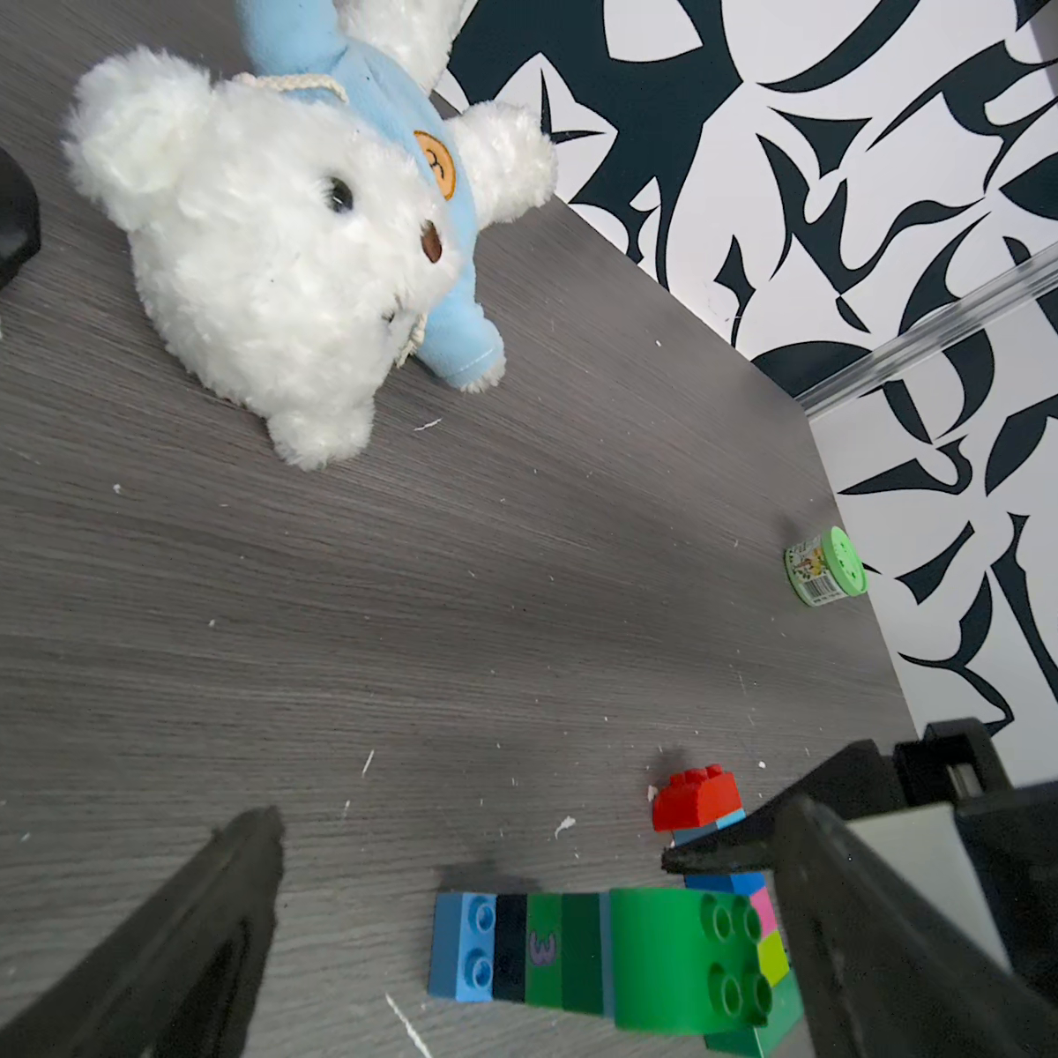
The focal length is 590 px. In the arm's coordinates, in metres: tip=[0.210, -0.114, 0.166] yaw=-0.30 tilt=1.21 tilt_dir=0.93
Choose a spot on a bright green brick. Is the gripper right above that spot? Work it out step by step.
Bright green brick: pixel (692, 986)
Going straight down, the gripper lands at: (209, 900)
Offset right in the picture ~ 0.099 m
Offset up in the picture ~ -0.021 m
Picture right, in the arm's axes = (cos(yaw), sin(yaw)) = (cos(-0.30), sin(-0.30)) = (0.955, -0.296)
Picture up, in the arm's axes = (-sin(yaw), cos(yaw)) = (0.296, 0.955)
Move = offset right * picture right + offset up * picture up = 0.099 * (0.955, -0.296) + (-0.021) * (0.296, 0.955) = (0.088, -0.049) m
Target = tip + move = (0.210, -0.114) + (0.088, -0.049) = (0.298, -0.163) m
Length of the move = sqrt(0.088**2 + (-0.049)**2) = 0.101 m
Lined up (within 0.02 m)? 0.101 >= 0.02, so no
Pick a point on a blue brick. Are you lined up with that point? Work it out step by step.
Blue brick: pixel (463, 923)
Going straight down, the gripper lands at: (209, 900)
Offset right in the picture ~ 0.085 m
Offset up in the picture ~ -0.005 m
Picture right, in the arm's axes = (cos(yaw), sin(yaw)) = (cos(-0.30), sin(-0.30)) = (0.955, -0.296)
Picture up, in the arm's axes = (-sin(yaw), cos(yaw)) = (0.296, 0.955)
Move = offset right * picture right + offset up * picture up = 0.085 * (0.955, -0.296) + (-0.005) * (0.296, 0.955) = (0.080, -0.030) m
Target = tip + move = (0.210, -0.114) + (0.080, -0.030) = (0.290, -0.144) m
Length of the move = sqrt(0.080**2 + (-0.030)**2) = 0.085 m
Lined up (within 0.02 m)? 0.085 >= 0.02, so no
